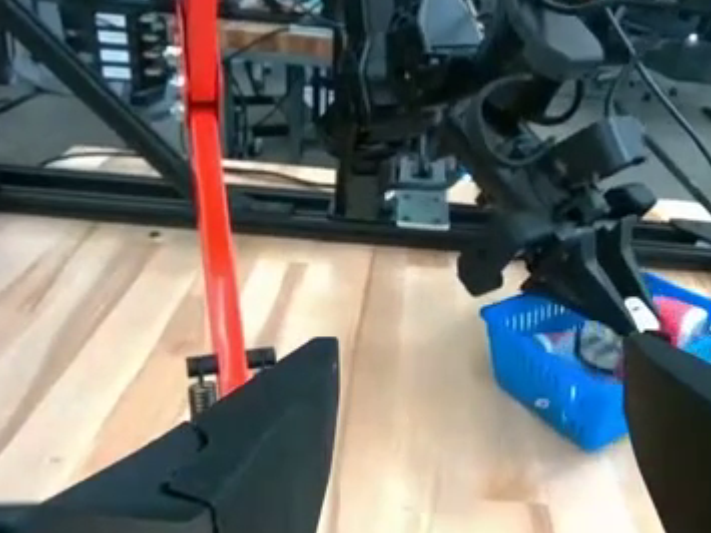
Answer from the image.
Prompt: Which one is deeper in the image, the spot at pixel (x=359, y=327) or the spot at pixel (x=537, y=173)?
Response: The spot at pixel (x=359, y=327)

Prompt: For this photo, is the spot at pixel (x=535, y=175) or the spot at pixel (x=271, y=317) closer to the camera?
Response: The spot at pixel (x=535, y=175)

Prompt: Figure out whether the spot at pixel (x=9, y=251) or the spot at pixel (x=693, y=453) is nearer the camera.
Response: The spot at pixel (x=693, y=453)

Prompt: Camera distance of the spot at pixel (x=443, y=439) in cm?
Response: 40.4 centimeters

Prompt: Estimate the real-world distance between the spot at pixel (x=359, y=327) and the spot at pixel (x=693, y=453). Report lengths in cm.
Response: 43.1 centimeters

